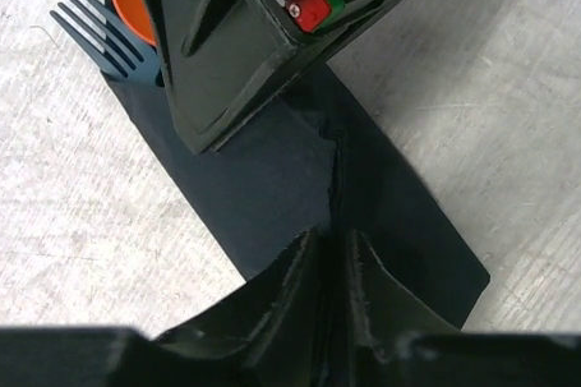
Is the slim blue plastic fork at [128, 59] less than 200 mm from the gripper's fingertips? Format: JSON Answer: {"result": true}
